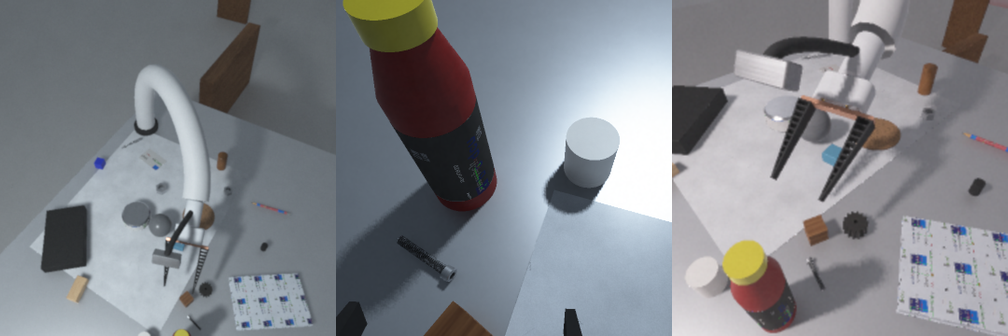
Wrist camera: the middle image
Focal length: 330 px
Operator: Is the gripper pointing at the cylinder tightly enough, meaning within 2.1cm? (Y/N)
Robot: N
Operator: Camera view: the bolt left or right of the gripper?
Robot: Left
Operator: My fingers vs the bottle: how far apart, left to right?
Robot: Left: 2.4cm
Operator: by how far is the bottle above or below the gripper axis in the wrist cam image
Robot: Up: 5.0cm
